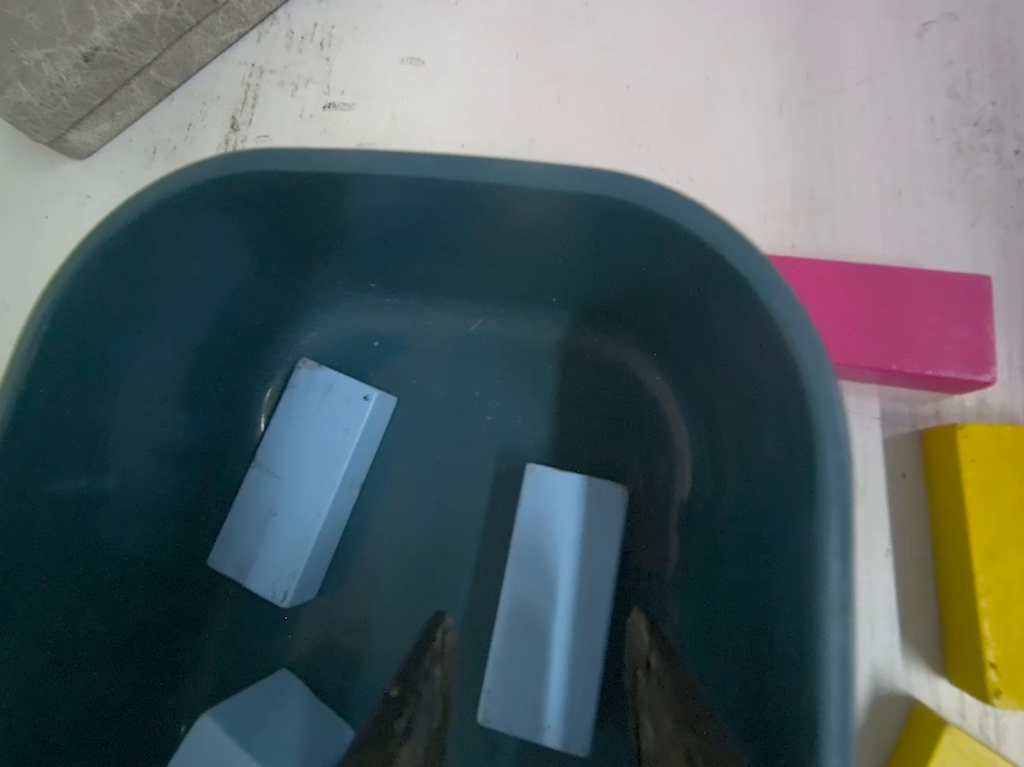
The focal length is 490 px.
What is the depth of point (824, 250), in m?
0.153
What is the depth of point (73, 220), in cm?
20.0
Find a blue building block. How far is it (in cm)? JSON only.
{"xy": [554, 609], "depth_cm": 12.5}
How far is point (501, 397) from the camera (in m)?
0.155
